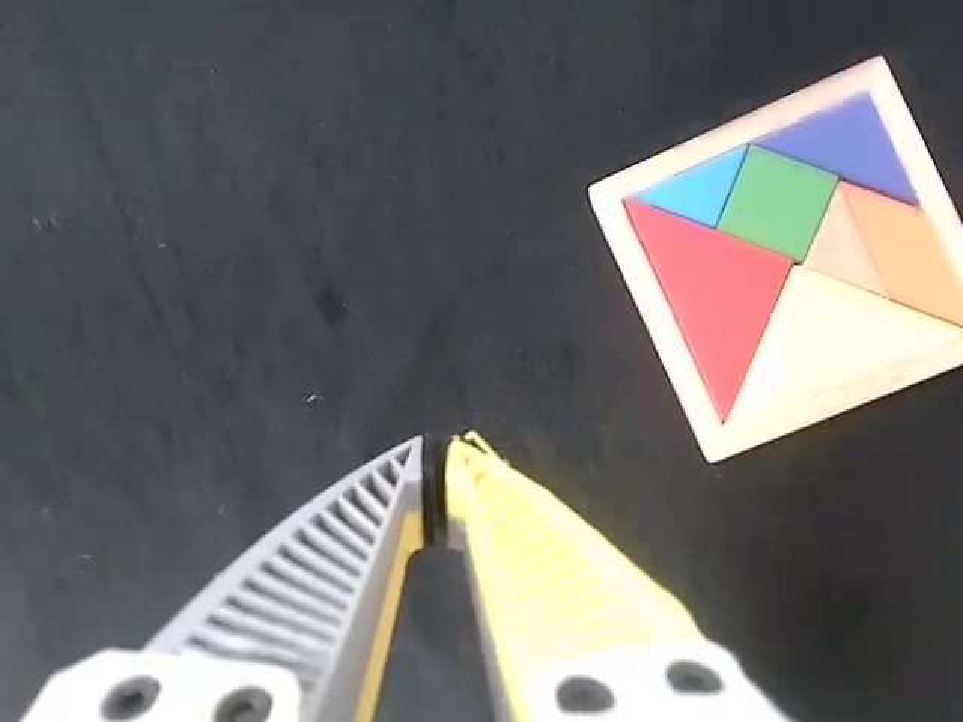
[INFO] the green square seen at column 777, row 203 - width: 0.035 m.
[INFO] the red triangle seen at column 719, row 282 distance from the green square seen at column 777, row 203: 0.036 m.
[INFO] sensor-to-small blue triangle seen at column 694, row 194 distance: 0.271 m.
[INFO] measured depth of the yellow triangle seen at column 831, row 334: 0.266 m.
